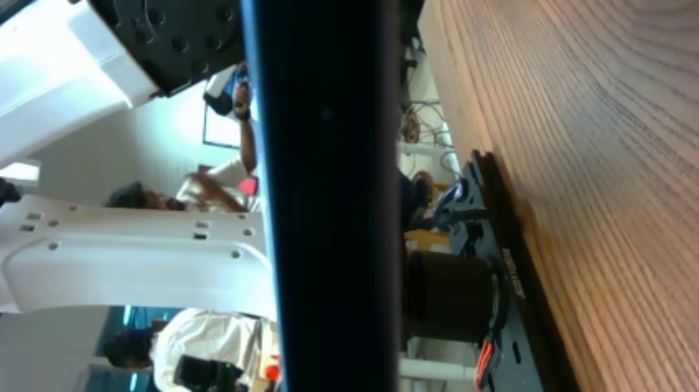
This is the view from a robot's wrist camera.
From where the picture was taken, the point at (305,96) is about 4.8 centimetres away.
The z-distance from the camera to the point at (368,121) is 4.9 centimetres.
The point at (469,53) has a depth from the camera of 56.1 centimetres.
The point at (165,53) and the point at (544,361) differ in depth, and the closer of them is the point at (165,53).
Measured point to point, the point at (538,313) and the point at (165,53) are 27.3 centimetres apart.
The camera's distance to the point at (538,313) comes out to 34.9 centimetres.
